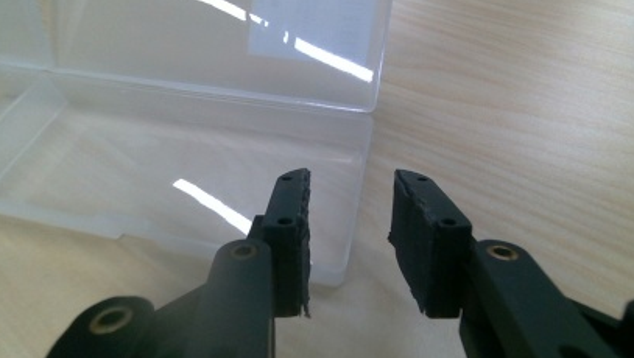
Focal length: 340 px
Say whether the spot at (153,94) is located less than 10 centimetres from the camera that shot this.
Answer: No
Compute the depth of the spot at (80,117) in camera coordinates. (Unit: centimeters) Roughly is fine.
Answer: 18
In this picture, how far from the camera is the spot at (500,58) in centimeters? Roughly is fine.
Answer: 20
I'm wondering how far the spot at (327,151) is from the spot at (382,344). (Unit: centimeters) Roughly is fine.
Answer: 9
